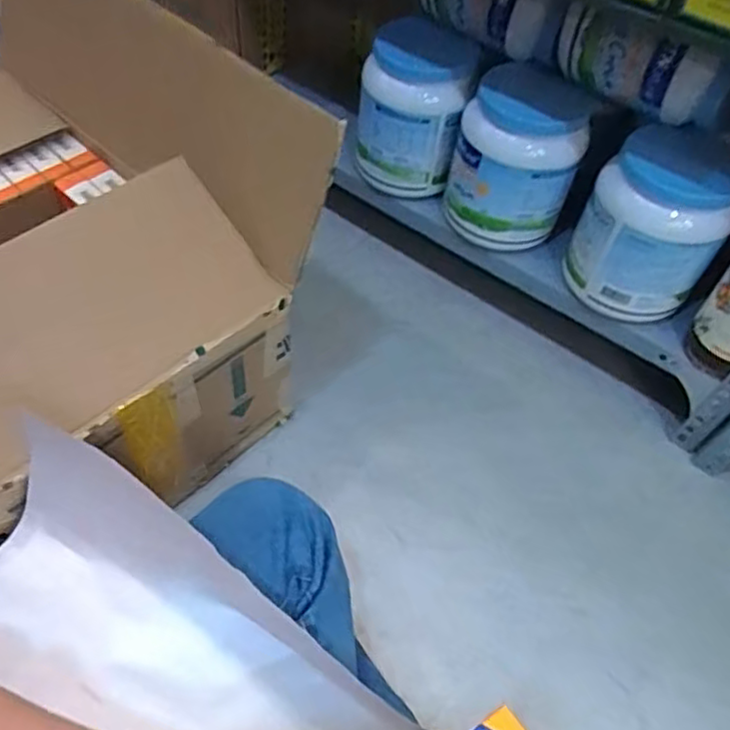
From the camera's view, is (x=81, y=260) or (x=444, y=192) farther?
(x=444, y=192)

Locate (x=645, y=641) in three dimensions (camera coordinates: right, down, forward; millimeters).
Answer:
(285, 282, 672)

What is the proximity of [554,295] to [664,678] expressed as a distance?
0.430 meters

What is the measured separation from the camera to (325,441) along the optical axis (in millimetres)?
786

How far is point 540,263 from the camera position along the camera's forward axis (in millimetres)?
846

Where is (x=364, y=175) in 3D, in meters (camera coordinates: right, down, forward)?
(-0.002, -0.253, 0.885)

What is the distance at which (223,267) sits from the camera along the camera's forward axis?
23.70 inches

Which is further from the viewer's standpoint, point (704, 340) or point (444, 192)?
point (444, 192)

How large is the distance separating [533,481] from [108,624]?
19.16 inches

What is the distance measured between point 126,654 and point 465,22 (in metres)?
0.731

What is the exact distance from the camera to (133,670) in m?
0.464

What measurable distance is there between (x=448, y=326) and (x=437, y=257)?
4.73 inches

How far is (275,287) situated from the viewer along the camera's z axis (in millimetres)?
615

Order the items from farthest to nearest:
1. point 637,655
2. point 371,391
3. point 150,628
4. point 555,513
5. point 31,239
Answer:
1. point 371,391
2. point 555,513
3. point 637,655
4. point 31,239
5. point 150,628

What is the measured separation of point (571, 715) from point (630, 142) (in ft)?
1.893

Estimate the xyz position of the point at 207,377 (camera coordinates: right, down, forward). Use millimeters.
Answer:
(-147, 12, 603)

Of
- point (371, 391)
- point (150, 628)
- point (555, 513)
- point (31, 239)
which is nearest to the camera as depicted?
point (150, 628)

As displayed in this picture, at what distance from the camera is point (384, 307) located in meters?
0.920

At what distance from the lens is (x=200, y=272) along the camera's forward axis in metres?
0.594

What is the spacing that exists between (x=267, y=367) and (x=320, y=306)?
0.275 metres

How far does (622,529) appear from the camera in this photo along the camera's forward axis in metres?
0.740

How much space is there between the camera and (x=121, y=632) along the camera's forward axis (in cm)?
47.1

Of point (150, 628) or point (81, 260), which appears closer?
point (150, 628)
